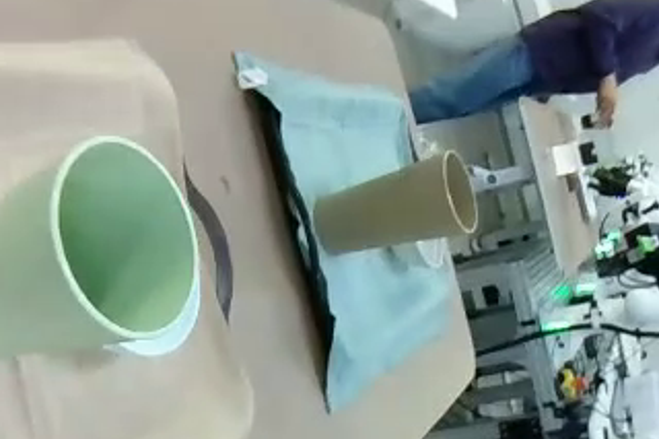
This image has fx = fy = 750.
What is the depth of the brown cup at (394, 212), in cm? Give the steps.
True span ≈ 7.3 cm
Opposite edges: (388, 173), (400, 242)
Apparent span = √((400 − 388)² + (242 − 173)²) = 70 px
Distance = focal length × true span / apparent span = 750 × 7.3 / 70 = 78.2 cm
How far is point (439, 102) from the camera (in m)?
2.846
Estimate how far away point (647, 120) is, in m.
5.285
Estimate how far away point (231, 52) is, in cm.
70.1
